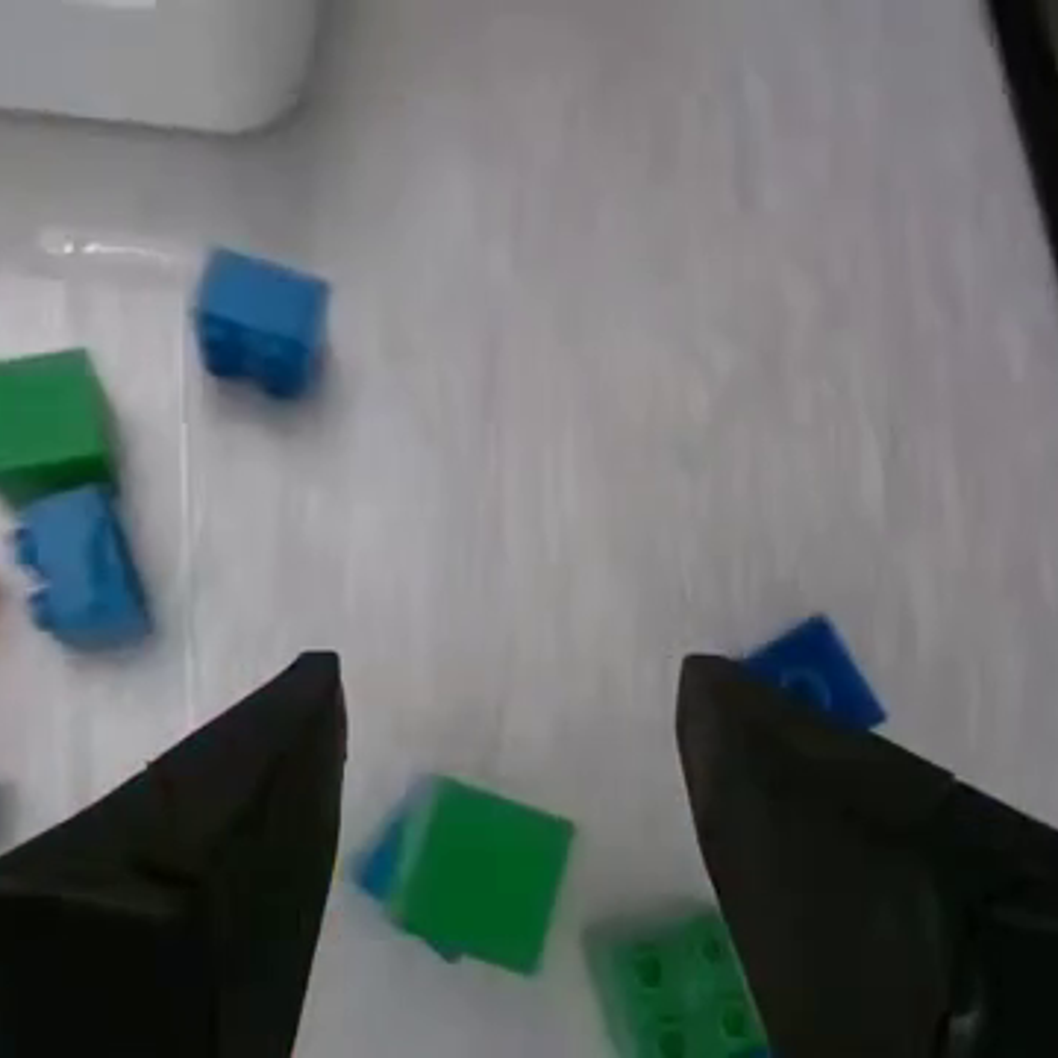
Question: How far is the small green block seen at (x=33, y=395) to the blue block seen at (x=257, y=298) (millimetres)? Tell me briefly.
Answer: Close to 60 mm.

Question: Would the blue block seen at (x=257, y=298) go between two walls 16 mm apart? Answer yes or no.
Answer: no

Question: What's the z-distance of the small green block seen at (x=33, y=395) from the camera (millimetres)? Tell me briefly.
Answer: About 228 mm.

